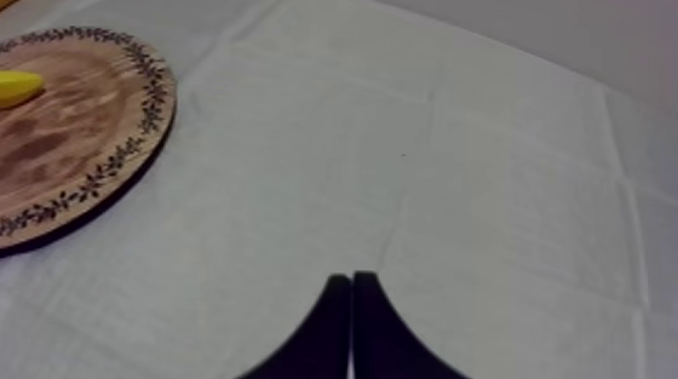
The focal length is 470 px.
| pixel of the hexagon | Not in frame. |
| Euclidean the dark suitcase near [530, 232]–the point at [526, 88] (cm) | No dark suitcase visible. |
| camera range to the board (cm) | 32.9 |
